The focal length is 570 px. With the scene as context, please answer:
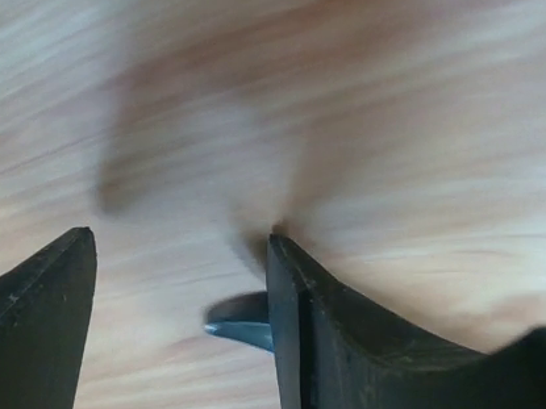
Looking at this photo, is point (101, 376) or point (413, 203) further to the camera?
point (101, 376)

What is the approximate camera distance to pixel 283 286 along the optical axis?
0.12 m

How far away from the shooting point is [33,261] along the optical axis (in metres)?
0.12

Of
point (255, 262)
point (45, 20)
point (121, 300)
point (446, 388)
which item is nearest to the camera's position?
point (446, 388)

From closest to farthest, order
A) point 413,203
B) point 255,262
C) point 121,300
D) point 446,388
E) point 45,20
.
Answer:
point 446,388 < point 45,20 < point 413,203 < point 255,262 < point 121,300

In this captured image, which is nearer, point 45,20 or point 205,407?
point 45,20

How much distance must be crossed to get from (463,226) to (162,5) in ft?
0.28

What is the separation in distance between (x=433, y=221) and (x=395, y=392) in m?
0.09

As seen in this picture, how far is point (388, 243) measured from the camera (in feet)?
0.48

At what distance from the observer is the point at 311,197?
138 millimetres

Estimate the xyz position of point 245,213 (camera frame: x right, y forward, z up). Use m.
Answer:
(-0.007, 0.144, -0.002)

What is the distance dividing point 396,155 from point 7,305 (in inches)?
3.31

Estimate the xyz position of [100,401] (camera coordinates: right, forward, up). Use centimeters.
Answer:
(-7.3, 23.4, -8.3)

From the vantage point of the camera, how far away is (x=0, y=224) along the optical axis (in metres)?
0.16

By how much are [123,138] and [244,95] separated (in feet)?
0.11

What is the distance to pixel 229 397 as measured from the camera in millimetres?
216

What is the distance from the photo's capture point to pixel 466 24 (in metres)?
0.10

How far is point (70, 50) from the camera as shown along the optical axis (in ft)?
0.37

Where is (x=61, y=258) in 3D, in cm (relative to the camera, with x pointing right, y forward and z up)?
(-4.6, 11.8, -1.2)

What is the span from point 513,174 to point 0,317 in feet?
0.35

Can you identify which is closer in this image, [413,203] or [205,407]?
[413,203]

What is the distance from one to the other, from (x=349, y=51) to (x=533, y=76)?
0.03m

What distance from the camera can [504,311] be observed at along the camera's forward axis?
0.528 feet
